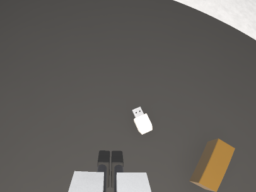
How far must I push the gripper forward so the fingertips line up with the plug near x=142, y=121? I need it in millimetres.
118 mm.
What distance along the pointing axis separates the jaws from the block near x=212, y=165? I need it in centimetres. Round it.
6 cm.
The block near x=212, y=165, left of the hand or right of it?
Right.
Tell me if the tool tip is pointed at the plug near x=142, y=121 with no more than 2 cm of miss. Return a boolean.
False
